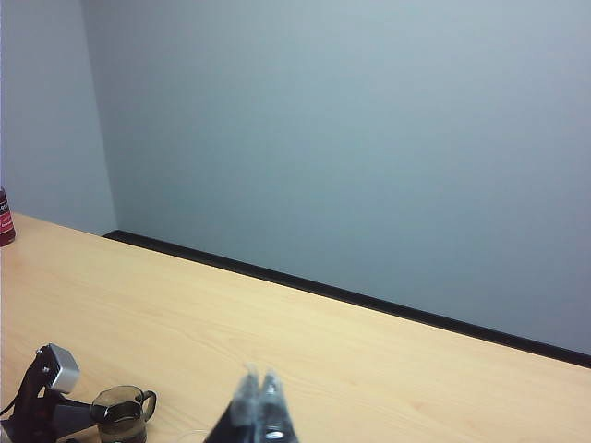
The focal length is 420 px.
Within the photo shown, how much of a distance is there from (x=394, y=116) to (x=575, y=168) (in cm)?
61.4

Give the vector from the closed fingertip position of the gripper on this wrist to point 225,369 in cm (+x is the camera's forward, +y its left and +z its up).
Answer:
(53.7, 10.4, -18.8)

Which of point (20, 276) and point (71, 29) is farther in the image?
point (71, 29)

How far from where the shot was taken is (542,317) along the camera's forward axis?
1.606 metres

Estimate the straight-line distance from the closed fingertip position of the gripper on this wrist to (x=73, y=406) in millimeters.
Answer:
501

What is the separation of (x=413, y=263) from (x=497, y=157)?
1.761ft

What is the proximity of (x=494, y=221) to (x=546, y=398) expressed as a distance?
1051mm

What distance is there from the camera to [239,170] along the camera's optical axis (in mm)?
1963

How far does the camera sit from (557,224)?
1456 millimetres

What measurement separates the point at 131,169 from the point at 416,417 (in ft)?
6.989

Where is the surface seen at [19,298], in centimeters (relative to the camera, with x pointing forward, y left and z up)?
(79.9, 53.3, -14.9)

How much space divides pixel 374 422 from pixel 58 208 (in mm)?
2173

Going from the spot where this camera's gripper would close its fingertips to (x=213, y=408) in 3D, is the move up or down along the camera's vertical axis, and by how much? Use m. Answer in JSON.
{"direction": "down", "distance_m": 0.215}

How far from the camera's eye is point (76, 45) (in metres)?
2.063

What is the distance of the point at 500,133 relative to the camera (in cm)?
142.4

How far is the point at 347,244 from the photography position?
1.846 m

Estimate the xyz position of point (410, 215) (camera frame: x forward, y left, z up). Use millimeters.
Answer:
(1677, -438, 19)

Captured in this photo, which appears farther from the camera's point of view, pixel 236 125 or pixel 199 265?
pixel 236 125

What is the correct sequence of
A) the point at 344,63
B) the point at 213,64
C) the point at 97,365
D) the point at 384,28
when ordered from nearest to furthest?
1. the point at 97,365
2. the point at 384,28
3. the point at 344,63
4. the point at 213,64

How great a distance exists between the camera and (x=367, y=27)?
1.479 meters

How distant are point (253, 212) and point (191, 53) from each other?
758 millimetres

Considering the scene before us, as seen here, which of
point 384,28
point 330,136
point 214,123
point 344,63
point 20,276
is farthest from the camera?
point 214,123

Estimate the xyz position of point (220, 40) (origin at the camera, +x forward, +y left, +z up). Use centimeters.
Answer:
(175.3, 33.5, 74.9)

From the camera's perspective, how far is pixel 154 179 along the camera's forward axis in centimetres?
226.3

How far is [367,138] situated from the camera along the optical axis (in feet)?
5.362

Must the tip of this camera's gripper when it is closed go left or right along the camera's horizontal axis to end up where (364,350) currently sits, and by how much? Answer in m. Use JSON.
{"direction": "right", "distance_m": 0.111}

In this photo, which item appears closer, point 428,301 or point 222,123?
point 428,301
